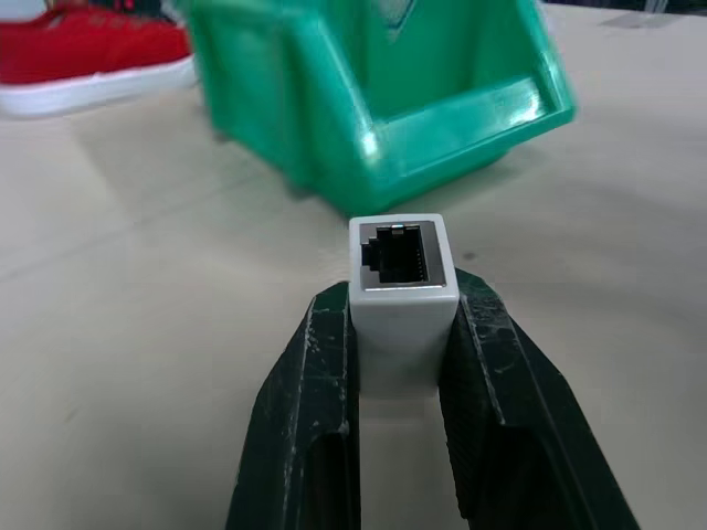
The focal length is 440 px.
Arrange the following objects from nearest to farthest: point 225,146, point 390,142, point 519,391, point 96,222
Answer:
point 519,391
point 390,142
point 96,222
point 225,146

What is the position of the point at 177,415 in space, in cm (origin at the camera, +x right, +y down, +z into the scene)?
(-4.6, 3.9, 11.3)

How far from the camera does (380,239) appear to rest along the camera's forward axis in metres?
0.081

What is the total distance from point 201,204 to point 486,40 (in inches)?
6.01

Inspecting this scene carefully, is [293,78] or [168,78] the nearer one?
[293,78]

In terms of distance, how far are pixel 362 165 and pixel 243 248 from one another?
63 millimetres

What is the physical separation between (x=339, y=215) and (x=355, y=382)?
0.425 ft

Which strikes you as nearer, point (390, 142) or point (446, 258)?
point (446, 258)

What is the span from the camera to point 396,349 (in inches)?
3.12

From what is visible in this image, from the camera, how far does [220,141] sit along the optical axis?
267 mm

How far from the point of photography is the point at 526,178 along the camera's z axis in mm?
211

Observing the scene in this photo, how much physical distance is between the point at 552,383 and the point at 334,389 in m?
0.031

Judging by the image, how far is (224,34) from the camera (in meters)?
0.188

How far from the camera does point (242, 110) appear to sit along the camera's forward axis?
208mm

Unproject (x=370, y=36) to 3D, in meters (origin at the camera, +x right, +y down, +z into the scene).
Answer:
(0.010, -0.129, 0.242)

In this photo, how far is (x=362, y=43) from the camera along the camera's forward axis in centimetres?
24.9

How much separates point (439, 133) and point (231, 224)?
96 mm

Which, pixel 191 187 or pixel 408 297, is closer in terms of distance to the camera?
pixel 408 297

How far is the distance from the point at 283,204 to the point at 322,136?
5.4 centimetres

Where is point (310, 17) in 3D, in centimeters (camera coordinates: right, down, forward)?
(-1.4, -8.0, 13.8)

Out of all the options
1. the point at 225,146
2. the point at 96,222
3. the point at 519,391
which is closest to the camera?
the point at 519,391

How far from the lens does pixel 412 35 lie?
22.2 cm

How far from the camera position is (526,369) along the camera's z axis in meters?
0.063
